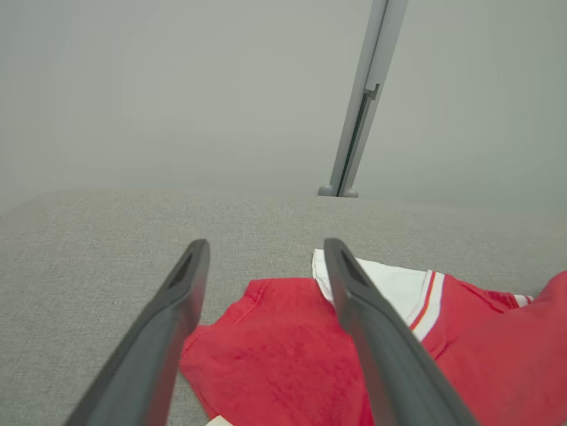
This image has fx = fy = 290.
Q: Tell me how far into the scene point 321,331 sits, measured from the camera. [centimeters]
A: 20.2 centimeters.
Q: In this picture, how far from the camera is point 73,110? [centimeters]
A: 64.9 centimeters.
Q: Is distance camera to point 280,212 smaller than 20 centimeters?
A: No.
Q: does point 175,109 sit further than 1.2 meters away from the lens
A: No.
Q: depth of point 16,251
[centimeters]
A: 28.7 centimeters.
